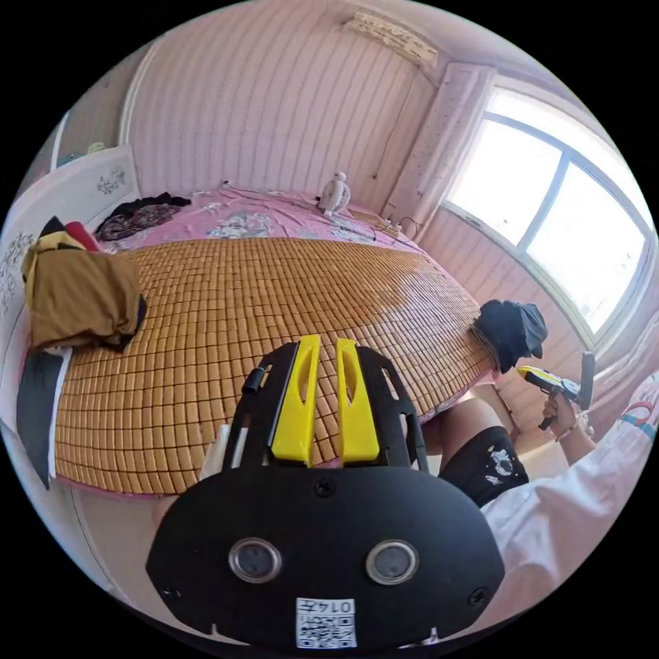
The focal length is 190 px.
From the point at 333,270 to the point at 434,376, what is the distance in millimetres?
506

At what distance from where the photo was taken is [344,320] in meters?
0.54

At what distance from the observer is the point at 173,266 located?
487 millimetres

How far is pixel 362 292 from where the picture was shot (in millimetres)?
663

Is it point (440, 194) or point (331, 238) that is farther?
point (440, 194)

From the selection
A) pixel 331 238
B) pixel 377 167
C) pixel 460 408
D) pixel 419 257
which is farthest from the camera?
pixel 377 167

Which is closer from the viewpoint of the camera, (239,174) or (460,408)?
(460,408)

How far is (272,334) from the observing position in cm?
44.1

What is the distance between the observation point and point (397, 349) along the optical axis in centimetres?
52.2

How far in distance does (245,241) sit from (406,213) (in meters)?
1.81

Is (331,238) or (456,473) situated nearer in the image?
(456,473)

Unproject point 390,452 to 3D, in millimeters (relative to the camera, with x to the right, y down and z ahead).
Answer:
(21, 42, 60)

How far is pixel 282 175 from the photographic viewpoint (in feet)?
4.53

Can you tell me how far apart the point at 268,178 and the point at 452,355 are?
1.95 m

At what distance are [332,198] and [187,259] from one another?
986 mm

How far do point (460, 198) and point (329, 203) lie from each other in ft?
4.78

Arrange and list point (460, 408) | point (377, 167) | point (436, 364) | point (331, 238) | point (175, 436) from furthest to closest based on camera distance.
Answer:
point (377, 167) → point (331, 238) → point (436, 364) → point (460, 408) → point (175, 436)

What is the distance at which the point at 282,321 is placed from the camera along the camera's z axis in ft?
1.56

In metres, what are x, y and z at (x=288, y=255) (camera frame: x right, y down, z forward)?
(-0.166, -0.303, 0.693)

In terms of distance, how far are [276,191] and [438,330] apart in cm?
173.0

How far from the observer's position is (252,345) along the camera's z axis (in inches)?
15.90

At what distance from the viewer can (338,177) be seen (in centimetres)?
102.9

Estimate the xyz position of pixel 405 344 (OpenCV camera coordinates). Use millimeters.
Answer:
(217, 27, 548)
